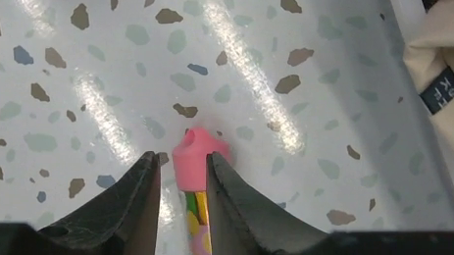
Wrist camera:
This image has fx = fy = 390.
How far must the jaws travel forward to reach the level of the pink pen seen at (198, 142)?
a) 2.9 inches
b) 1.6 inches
a)
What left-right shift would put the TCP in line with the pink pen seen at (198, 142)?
right by 0.4 inches
